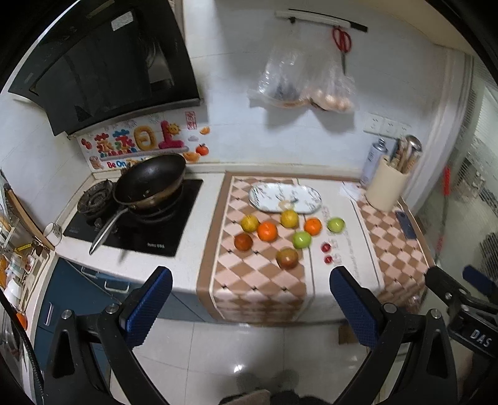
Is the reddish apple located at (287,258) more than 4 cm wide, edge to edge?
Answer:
Yes
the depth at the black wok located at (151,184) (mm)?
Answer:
About 729 mm.
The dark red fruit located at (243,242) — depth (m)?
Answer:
It's 0.561 m away.
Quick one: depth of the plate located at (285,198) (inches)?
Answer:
29.0 in or so.
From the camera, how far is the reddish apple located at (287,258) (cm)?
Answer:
I'd say 50.5 cm.
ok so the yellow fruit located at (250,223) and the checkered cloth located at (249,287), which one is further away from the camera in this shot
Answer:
The yellow fruit.
